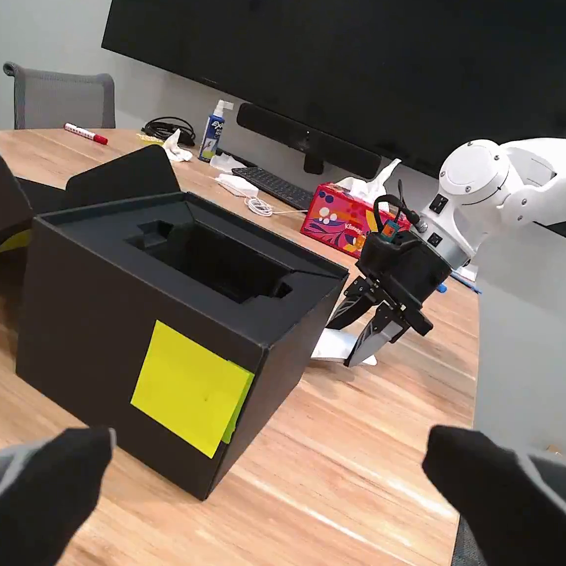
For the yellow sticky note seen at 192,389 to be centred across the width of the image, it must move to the right.
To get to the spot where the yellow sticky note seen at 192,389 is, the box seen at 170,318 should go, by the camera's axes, 0 in to the right, 2 in down and 1 in forward.
